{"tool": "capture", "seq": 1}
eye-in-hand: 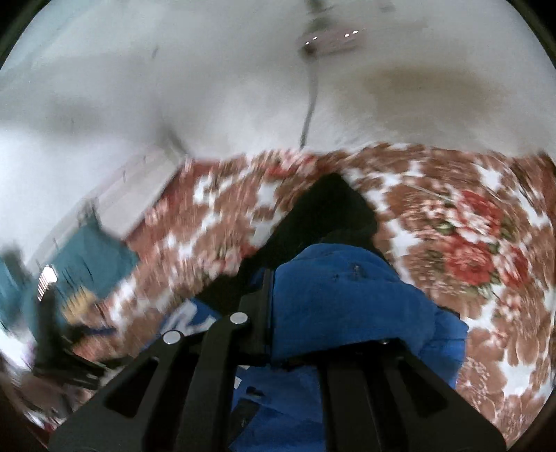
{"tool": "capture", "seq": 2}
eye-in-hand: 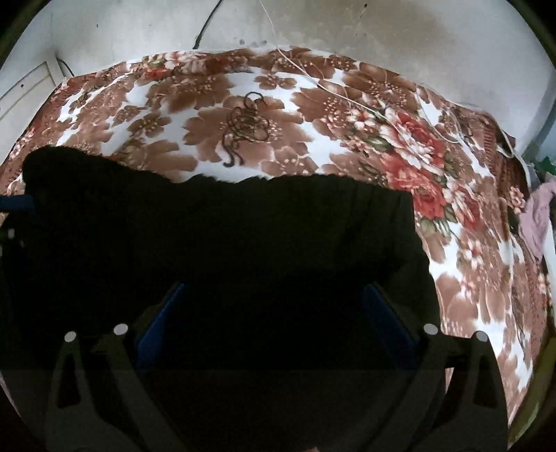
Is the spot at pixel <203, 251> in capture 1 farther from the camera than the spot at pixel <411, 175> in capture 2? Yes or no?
yes
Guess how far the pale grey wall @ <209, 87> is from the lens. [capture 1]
approx. 76 centimetres
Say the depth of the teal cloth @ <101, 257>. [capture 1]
approx. 61 centimetres
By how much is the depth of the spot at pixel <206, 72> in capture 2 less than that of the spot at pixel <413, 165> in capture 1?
15 centimetres
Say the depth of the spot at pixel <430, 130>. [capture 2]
approx. 40 centimetres
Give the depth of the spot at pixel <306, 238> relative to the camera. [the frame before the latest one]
approx. 51 centimetres
